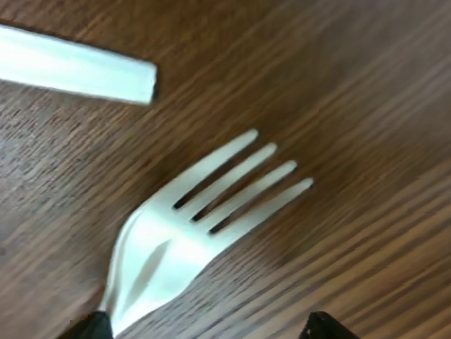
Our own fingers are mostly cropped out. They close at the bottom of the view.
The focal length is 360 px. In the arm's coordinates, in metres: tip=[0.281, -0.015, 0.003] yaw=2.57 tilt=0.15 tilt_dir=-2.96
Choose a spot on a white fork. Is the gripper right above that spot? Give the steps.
White fork: at (191, 235)
Going straight down, the gripper lands at: (203, 293)
Gap right in the image ≈ -0.004 m
Gap up in the image ≈ 0.021 m
Image right, in the arm's axes = (cos(yaw), sin(yaw)) = (cos(2.57), sin(2.57)) = (-0.841, 0.541)
Image up, in the arm's axes = (-sin(yaw), cos(yaw)) = (-0.541, -0.841)
Move = gap right × image right + gap up × image up = -0.004 × (-0.841, 0.541) + 0.021 × (-0.541, -0.841) = (-0.008, -0.020) m
Target = tip + move = (0.281, -0.015) + (-0.008, -0.020) = (0.273, -0.035) m
Distance to move = √((-0.008)² + (-0.020)²) = 0.022 m
Lined up (within 0.02 m)? 0.022 ≥ 0.02, so no
